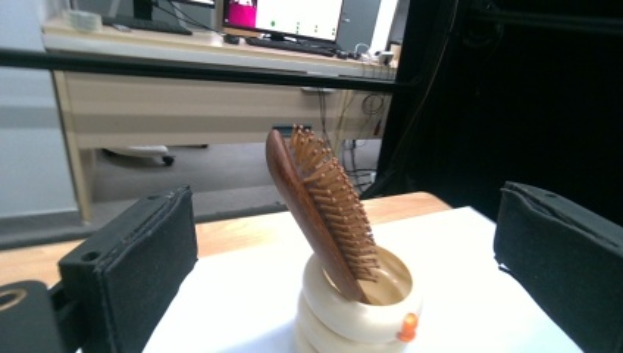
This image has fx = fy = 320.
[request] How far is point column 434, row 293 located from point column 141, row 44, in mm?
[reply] 1188 mm or so.
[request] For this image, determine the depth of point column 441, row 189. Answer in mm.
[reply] 1607 mm from the camera.
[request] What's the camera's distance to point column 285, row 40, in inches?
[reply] 66.0 in.
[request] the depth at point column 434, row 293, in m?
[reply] It's 0.398 m away.
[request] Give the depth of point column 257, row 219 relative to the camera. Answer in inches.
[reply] It's about 19.8 in away.
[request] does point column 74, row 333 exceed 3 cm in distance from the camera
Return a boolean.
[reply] True
